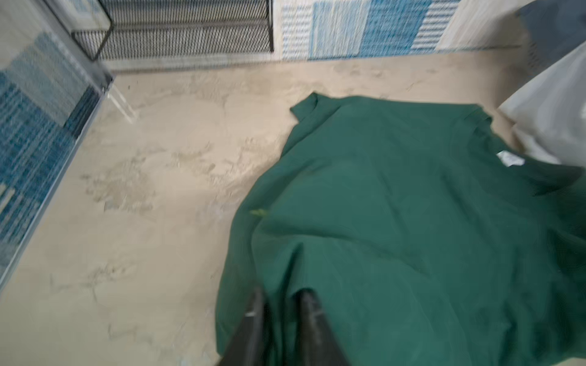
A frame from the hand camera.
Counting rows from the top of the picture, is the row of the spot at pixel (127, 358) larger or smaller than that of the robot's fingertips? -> larger
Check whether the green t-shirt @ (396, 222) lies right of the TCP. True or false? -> true
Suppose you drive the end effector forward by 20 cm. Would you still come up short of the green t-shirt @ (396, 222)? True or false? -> false
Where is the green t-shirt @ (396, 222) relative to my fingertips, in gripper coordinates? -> 15.4 cm right, 8.3 cm down, 15.3 cm forward
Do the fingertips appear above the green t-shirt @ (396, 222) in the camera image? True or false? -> false
